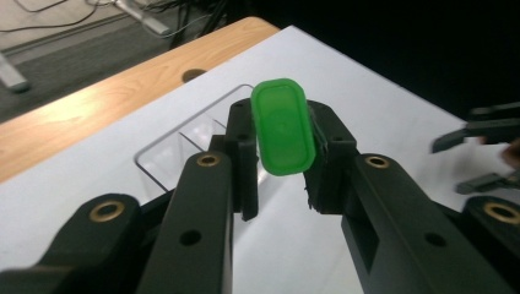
Prompt: I'm about to grab the green highlighter. How wide is it in cm? Digits only.
Response: 1.8

Prompt: Tell me the distance between the camera and the green highlighter. In cm, please. Digits only.
Response: 9.1

Prompt: Okay, and how long is the green highlighter in cm? Digits only.
Response: 3.3

